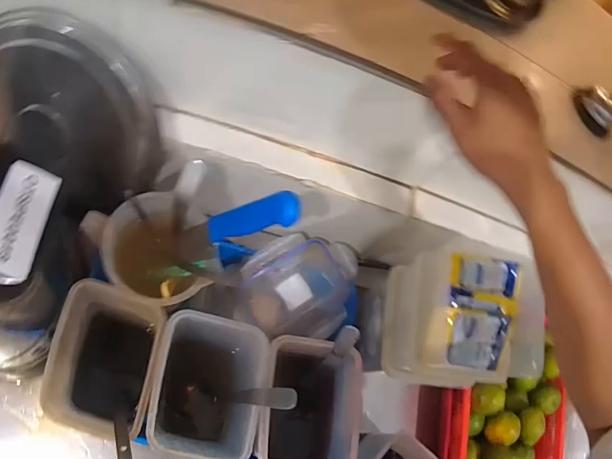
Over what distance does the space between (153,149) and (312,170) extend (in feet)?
0.619

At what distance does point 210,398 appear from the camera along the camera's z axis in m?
0.508

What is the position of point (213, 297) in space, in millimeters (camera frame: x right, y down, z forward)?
(-123, 88, 579)

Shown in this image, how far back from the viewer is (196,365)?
529 mm

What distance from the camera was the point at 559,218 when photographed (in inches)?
11.98

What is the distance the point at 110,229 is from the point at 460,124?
13.59 inches

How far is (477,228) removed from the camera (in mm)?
592

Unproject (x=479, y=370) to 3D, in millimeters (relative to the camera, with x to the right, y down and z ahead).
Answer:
(187, 155, 446)

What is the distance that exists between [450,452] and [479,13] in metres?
0.622

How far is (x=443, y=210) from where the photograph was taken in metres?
0.576

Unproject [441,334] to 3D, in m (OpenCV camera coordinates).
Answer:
(0.136, 0.106, 0.431)

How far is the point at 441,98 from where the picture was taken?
0.346m

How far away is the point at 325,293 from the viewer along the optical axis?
613 millimetres

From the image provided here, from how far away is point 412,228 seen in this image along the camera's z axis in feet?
1.858

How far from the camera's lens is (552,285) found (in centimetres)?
32.3
